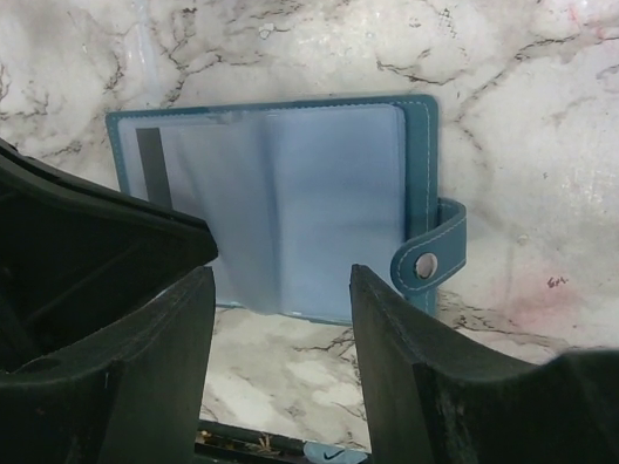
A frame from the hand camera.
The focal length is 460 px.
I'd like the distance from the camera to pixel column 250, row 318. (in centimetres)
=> 24.5
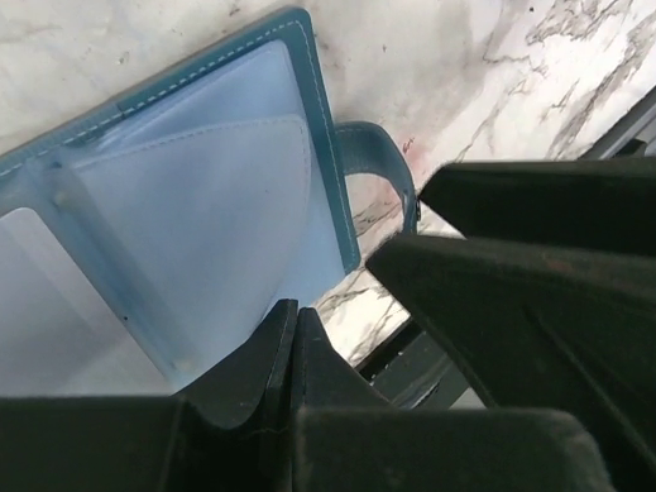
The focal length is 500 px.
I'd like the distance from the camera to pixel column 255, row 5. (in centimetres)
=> 13.0
